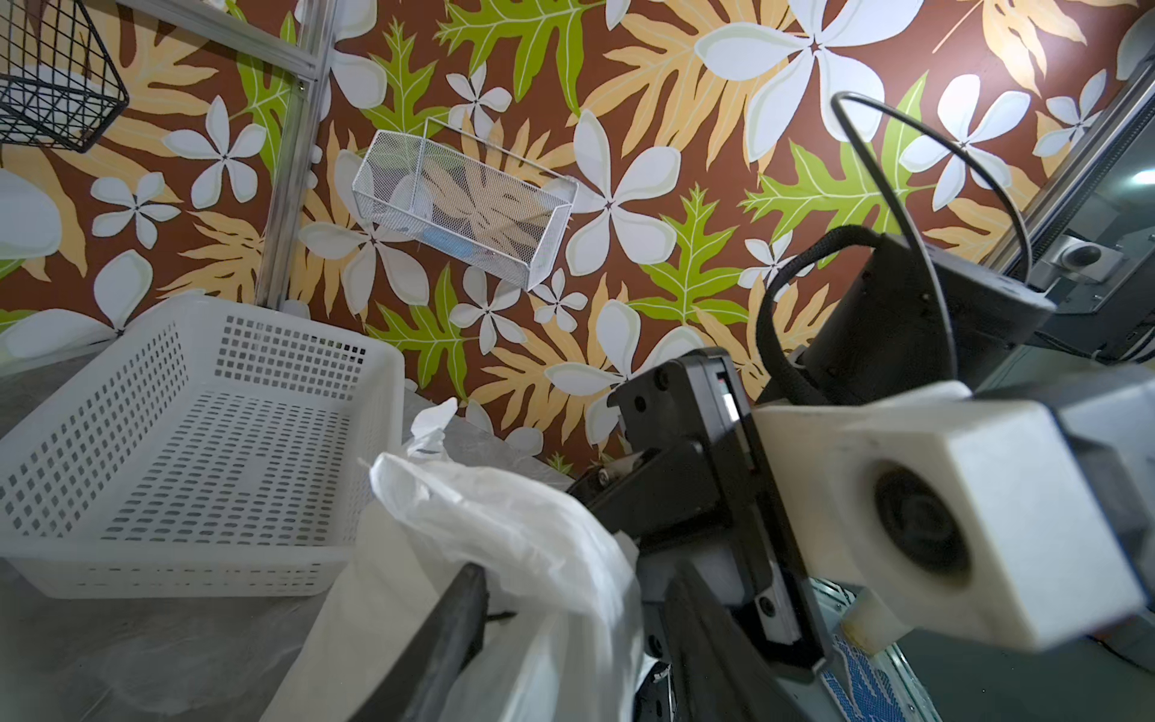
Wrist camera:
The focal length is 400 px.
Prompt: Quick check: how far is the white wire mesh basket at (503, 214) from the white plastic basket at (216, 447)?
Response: About 47.2 cm.

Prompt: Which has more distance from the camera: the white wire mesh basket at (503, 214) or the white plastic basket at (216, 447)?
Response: The white wire mesh basket.

